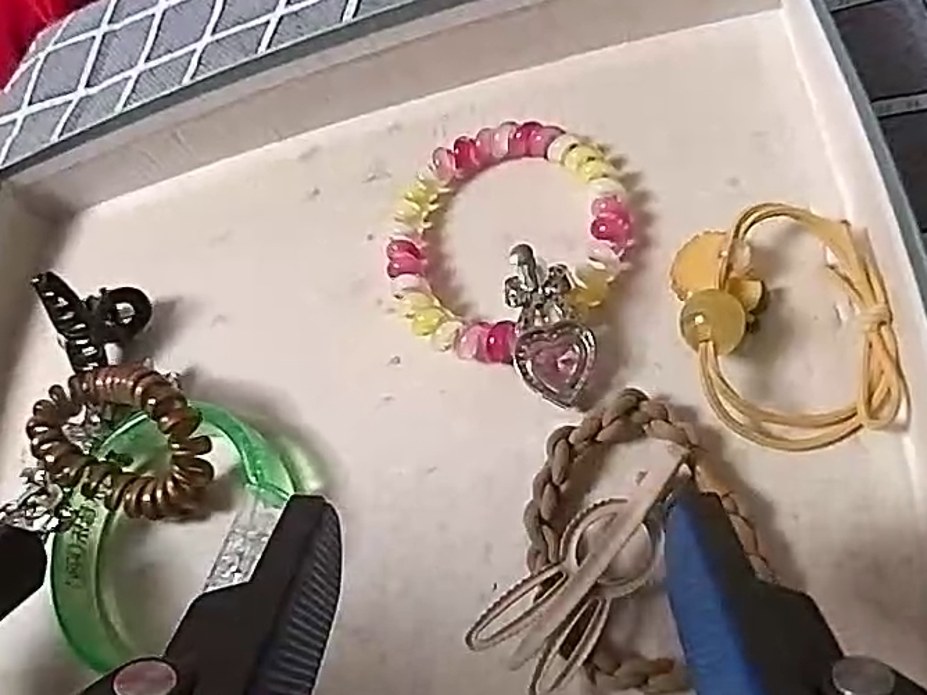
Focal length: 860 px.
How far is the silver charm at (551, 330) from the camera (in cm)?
19.3
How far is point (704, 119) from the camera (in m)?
0.218
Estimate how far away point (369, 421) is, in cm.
20.4
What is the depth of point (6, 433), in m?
0.258
